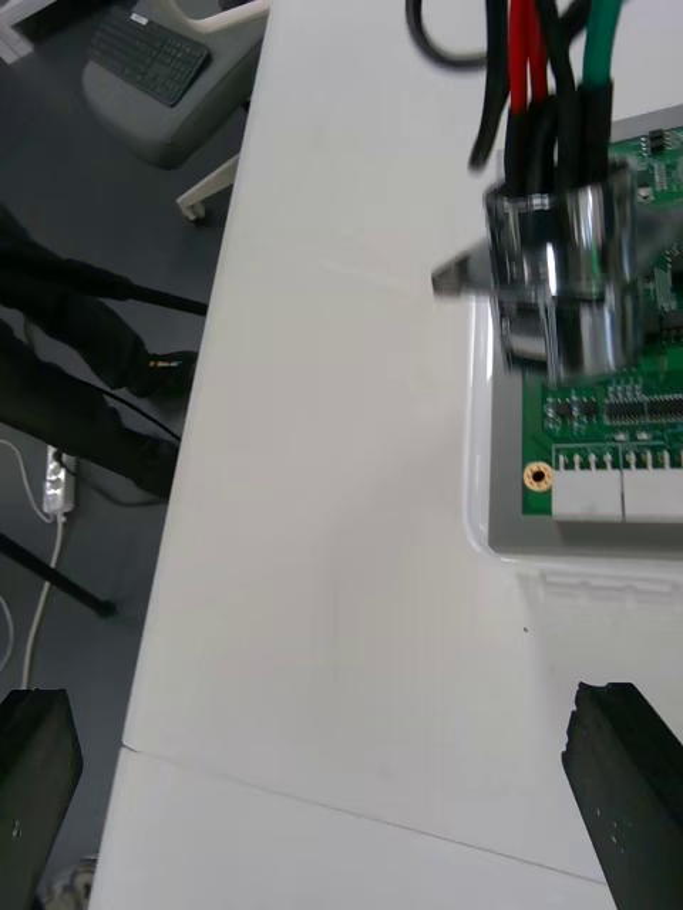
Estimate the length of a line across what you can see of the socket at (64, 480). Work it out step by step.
True span ≈ 6.9 cm
Edge pixels: (46, 480), (75, 481)
Apparent span = √((75 − 46)² + (481 − 480)²) = 29 px
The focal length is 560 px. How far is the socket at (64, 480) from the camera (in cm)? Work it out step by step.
Depth = focal length × true span / apparent span = 560 × 6.9 / 29 = 133.2 cm
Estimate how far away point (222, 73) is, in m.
1.020
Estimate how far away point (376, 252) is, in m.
0.412
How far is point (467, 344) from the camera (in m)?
0.365
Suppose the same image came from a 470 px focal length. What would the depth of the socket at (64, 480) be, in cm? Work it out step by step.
Depth = focal length × true span / apparent span = 470 × 6.9 / 29 = 111.8 cm
